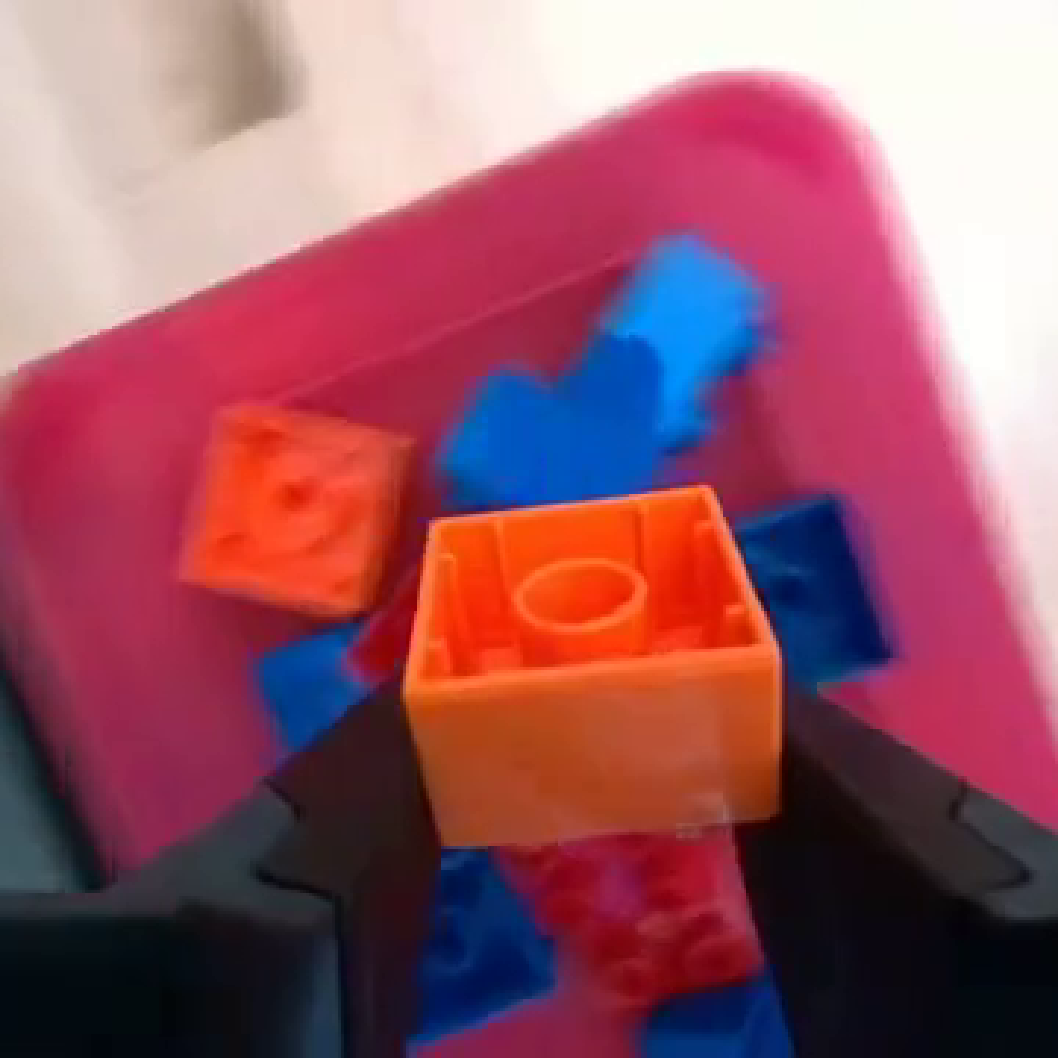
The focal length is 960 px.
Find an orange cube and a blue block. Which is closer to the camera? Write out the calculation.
Orange cube: at (621, 724), depth ≈ 7.9 cm
Blue block: at (797, 545), depth ≈ 16.1 cm
Comparison: 7.9 < 16.1
Closer: orange cube
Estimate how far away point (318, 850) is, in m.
0.06
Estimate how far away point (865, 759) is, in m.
0.08
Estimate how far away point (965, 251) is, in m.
0.17
